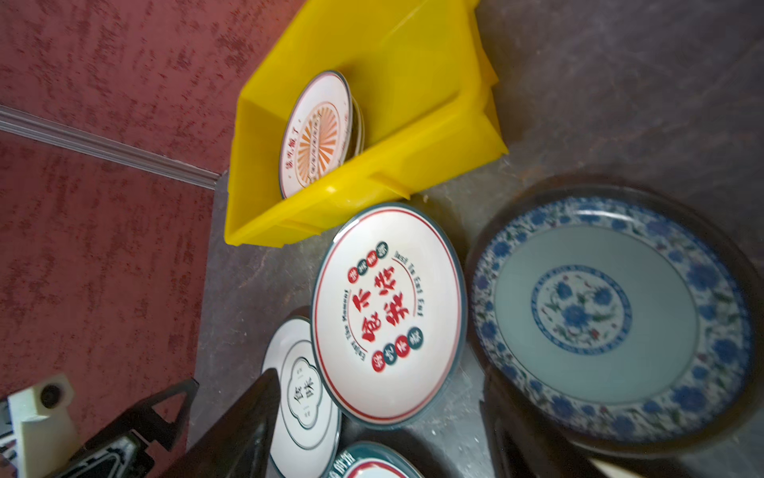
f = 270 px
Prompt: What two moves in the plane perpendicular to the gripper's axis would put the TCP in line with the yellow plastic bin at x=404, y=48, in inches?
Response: 1.5 in right and 5.1 in up

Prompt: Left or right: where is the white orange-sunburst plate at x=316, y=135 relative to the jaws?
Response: left

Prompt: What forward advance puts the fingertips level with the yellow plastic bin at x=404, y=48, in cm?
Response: about 33.1 cm

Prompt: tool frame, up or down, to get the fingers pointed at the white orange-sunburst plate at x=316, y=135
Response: up

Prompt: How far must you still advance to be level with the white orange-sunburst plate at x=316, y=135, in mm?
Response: about 334 mm

